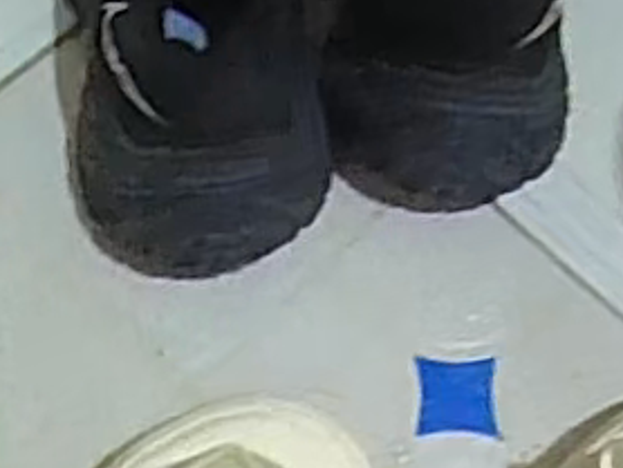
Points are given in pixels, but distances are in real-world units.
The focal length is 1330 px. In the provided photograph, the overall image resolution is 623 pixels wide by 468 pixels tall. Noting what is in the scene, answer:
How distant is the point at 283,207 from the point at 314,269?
0.144 feet

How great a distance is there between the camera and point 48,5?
58.2cm

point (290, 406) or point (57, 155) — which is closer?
point (290, 406)

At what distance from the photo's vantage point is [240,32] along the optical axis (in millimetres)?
479

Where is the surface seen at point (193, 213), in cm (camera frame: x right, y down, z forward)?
(-4.3, -0.7, 48.6)

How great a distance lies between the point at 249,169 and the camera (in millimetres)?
489

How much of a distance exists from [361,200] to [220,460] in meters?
0.148

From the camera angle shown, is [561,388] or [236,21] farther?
[561,388]

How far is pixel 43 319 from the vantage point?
51.9 cm

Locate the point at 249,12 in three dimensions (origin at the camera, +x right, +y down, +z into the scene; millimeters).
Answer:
(-22, -81, 482)

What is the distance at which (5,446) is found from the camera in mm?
499

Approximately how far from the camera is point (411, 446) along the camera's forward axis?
52.1cm

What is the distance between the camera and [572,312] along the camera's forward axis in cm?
54.5

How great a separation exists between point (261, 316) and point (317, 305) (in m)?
0.023

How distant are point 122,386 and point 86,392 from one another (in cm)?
1.4

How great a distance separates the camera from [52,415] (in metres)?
0.506

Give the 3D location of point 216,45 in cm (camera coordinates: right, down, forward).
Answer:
(-3.4, -6.8, 47.8)

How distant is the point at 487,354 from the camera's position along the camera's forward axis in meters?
0.536

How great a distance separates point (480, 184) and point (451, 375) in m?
0.076

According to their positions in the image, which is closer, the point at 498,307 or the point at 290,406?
the point at 290,406

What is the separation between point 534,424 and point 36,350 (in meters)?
0.194
